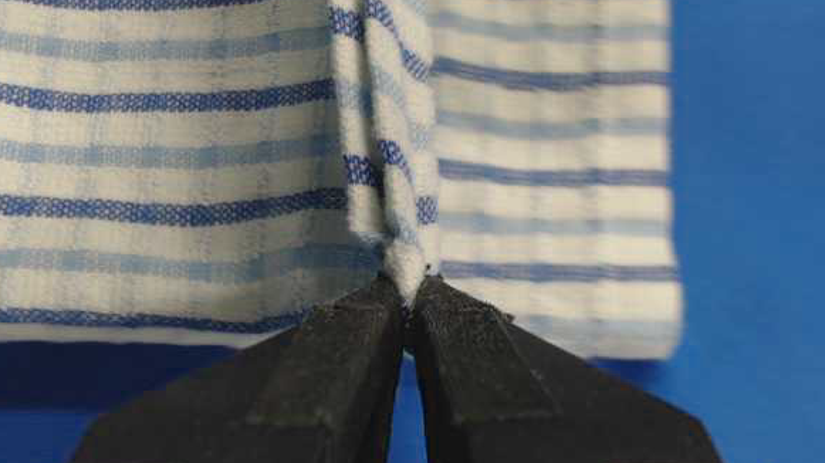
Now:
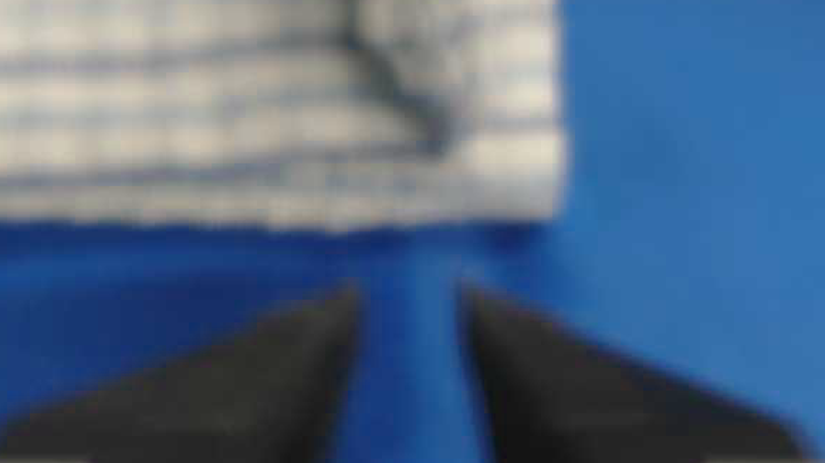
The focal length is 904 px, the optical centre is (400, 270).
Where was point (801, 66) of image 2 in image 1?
out of view
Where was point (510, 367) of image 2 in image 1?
on the gripper
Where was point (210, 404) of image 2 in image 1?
on the gripper
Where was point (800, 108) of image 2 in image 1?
out of view
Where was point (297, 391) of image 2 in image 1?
on the gripper
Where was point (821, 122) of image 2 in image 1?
out of view
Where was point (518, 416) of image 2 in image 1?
on the gripper
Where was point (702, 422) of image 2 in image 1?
on the gripper
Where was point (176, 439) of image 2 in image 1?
on the gripper
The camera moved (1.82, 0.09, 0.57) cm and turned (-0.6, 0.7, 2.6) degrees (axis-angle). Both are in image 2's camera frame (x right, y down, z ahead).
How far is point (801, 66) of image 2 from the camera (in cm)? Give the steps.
In image 1: out of view, so can't triangulate
Depth by eye ≈ 19.8 cm
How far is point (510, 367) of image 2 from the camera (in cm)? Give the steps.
In image 1: it moves with the camera, so can't triangulate
Depth by eye ≈ 11.3 cm
